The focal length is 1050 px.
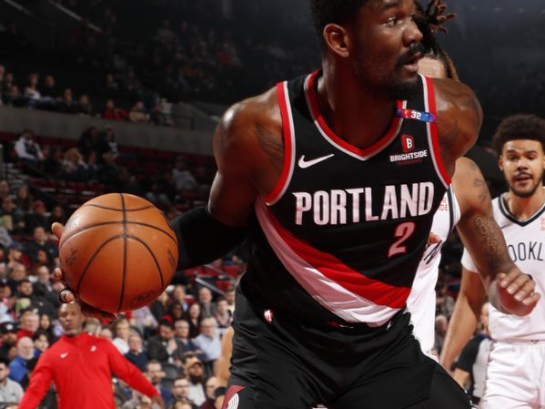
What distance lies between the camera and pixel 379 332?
123 inches

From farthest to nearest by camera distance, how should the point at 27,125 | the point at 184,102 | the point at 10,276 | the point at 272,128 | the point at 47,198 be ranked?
1. the point at 184,102
2. the point at 27,125
3. the point at 47,198
4. the point at 10,276
5. the point at 272,128

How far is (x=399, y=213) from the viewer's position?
118 inches

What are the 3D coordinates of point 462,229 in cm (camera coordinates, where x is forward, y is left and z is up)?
(361, -65, -8)

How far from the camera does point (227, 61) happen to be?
86.2 ft

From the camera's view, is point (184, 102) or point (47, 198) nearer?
point (47, 198)

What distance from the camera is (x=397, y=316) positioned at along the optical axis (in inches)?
126

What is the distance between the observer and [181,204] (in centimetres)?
1874

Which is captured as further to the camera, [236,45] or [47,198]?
[236,45]

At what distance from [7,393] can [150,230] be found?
6512 mm

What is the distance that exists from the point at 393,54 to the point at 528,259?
8.65 ft

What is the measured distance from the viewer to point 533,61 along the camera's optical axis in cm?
3139

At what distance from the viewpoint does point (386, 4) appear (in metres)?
2.90

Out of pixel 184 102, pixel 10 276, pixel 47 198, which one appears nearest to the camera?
pixel 10 276

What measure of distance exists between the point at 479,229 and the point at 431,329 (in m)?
0.74

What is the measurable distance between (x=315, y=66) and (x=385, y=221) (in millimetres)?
25564

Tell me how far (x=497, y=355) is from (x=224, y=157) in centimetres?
282

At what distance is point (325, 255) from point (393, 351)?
37 cm

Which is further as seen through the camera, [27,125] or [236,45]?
[236,45]

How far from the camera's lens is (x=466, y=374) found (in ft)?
21.1

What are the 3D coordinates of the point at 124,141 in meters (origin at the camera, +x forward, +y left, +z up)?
(21.14, 2.99, 1.26)

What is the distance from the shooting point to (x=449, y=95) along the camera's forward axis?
123 inches

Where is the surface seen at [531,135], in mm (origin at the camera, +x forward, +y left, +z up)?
(5220, -1292, 345)
